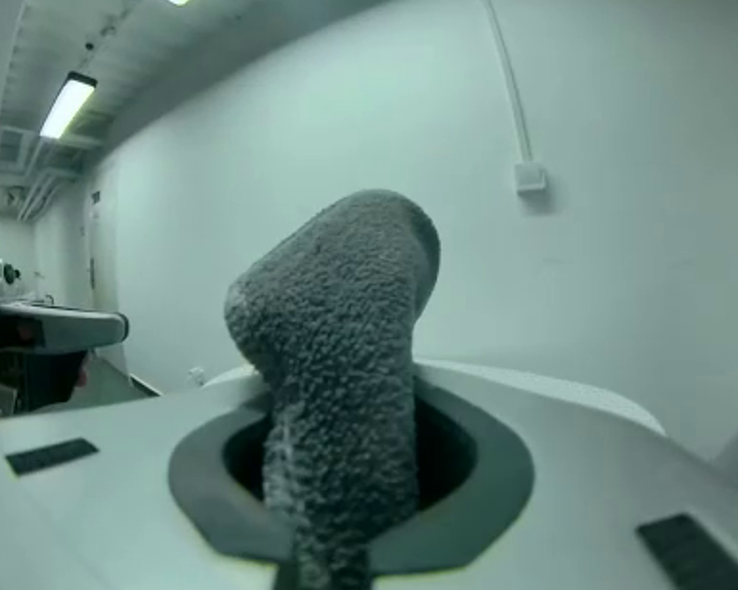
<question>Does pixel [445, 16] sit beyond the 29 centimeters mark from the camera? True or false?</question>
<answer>true</answer>
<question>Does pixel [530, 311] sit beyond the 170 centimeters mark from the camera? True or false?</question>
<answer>false</answer>
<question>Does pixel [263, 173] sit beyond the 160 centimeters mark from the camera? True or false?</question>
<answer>false</answer>
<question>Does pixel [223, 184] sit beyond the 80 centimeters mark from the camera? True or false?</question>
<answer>true</answer>
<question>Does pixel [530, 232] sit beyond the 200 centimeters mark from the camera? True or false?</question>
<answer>false</answer>
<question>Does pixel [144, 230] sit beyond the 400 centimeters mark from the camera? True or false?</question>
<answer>false</answer>
